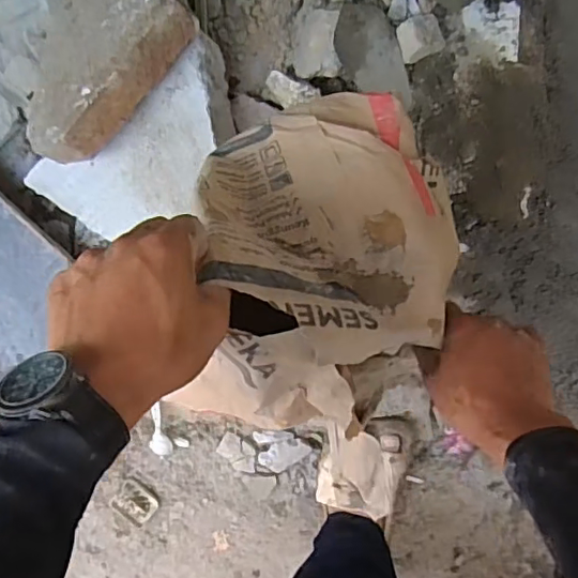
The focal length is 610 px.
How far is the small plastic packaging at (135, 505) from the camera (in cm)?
99.6
